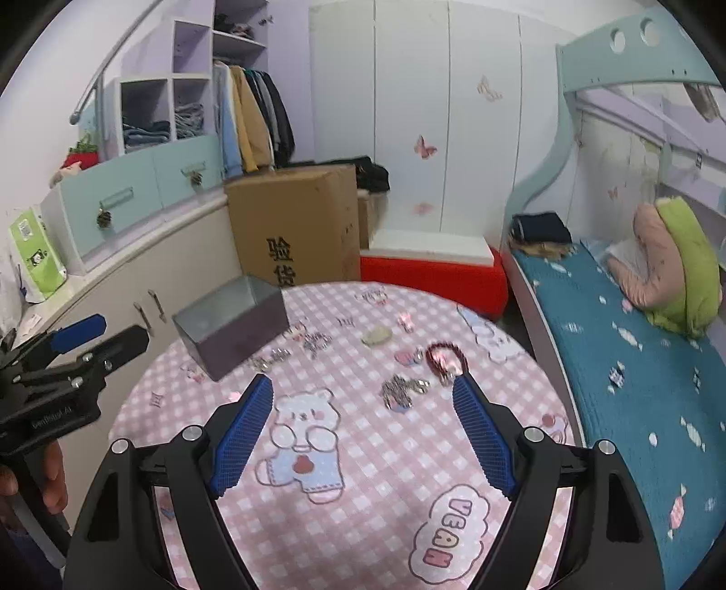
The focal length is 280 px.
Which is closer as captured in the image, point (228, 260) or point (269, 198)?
point (269, 198)

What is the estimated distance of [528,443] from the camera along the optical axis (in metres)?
0.064

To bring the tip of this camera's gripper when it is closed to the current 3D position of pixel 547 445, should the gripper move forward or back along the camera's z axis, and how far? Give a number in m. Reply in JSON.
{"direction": "back", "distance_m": 0.068}

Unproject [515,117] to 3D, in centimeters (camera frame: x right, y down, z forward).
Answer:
(81.0, -99.6, 109.6)

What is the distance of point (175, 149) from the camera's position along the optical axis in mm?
741

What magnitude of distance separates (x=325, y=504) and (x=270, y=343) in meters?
0.239

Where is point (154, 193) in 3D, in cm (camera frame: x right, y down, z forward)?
(-72.4, -37.9, 70.9)

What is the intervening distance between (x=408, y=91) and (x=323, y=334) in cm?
142.6

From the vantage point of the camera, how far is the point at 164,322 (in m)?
0.752

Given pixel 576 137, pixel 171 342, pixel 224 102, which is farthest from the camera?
pixel 576 137

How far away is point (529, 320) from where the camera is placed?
101.0 cm

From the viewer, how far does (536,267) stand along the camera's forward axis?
1.136 metres

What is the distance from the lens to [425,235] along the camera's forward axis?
61.36 inches

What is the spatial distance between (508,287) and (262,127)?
1.452m

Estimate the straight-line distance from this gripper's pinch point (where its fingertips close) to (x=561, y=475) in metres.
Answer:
0.094

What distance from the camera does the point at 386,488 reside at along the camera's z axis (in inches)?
8.33

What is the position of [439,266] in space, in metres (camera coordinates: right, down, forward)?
(0.363, -0.181, 1.322)

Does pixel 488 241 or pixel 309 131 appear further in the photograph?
pixel 488 241

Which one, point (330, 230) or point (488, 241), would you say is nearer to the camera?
point (330, 230)

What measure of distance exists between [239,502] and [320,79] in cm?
175.4

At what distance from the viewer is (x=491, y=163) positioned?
1.285 meters

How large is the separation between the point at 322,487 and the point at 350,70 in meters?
1.705

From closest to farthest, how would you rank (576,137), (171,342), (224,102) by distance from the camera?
(171,342), (224,102), (576,137)

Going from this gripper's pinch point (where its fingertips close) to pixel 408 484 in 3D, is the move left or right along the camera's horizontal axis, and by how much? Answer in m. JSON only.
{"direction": "right", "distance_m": 0.038}

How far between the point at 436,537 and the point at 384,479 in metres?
0.075

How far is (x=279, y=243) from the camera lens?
101.4cm

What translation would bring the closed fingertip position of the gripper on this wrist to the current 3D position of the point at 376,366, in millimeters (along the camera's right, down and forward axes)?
(13, 42, 210)
